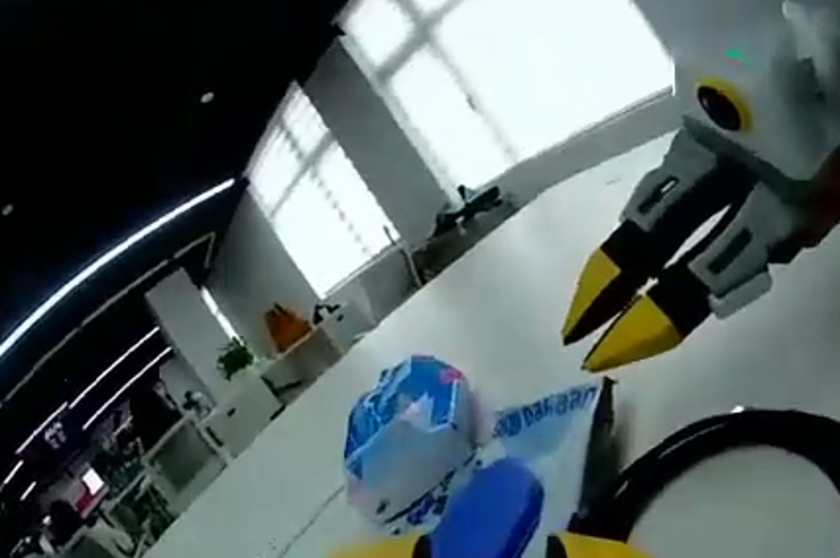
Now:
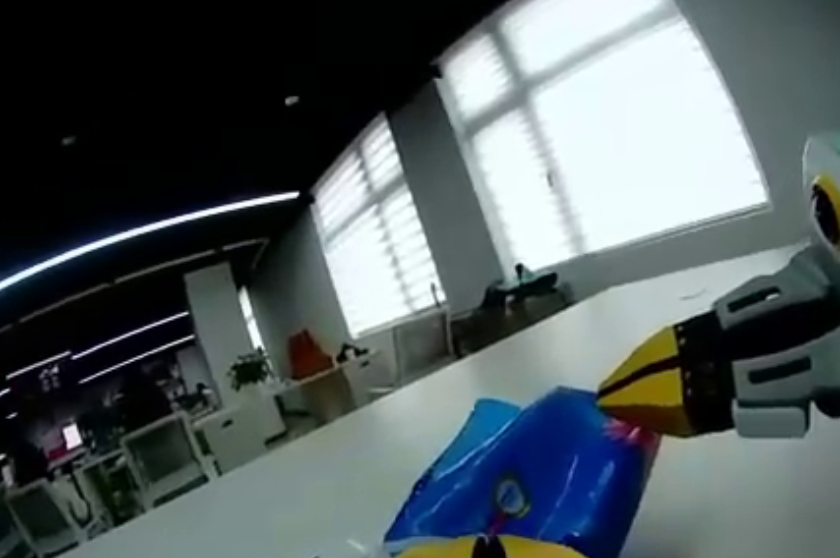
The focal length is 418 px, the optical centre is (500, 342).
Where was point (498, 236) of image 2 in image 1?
[435, 166]
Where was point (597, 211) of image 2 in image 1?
[520, 119]
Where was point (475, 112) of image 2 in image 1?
[384, 59]
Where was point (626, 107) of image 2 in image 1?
[528, 20]
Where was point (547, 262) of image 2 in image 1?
[486, 178]
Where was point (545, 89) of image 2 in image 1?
[447, 21]
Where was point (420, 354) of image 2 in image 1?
[389, 292]
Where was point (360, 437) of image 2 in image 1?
[369, 358]
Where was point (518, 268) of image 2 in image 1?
[460, 190]
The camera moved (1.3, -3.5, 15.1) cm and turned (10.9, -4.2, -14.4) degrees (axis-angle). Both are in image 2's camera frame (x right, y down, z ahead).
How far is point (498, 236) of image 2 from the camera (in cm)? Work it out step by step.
In image 1: (435, 166)
Lens distortion: too large to triangulate
Depth: about 275.5 cm
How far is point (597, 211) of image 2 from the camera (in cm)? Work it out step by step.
In image 1: (520, 119)
Lens distortion: too large to triangulate
Depth: about 226.4 cm
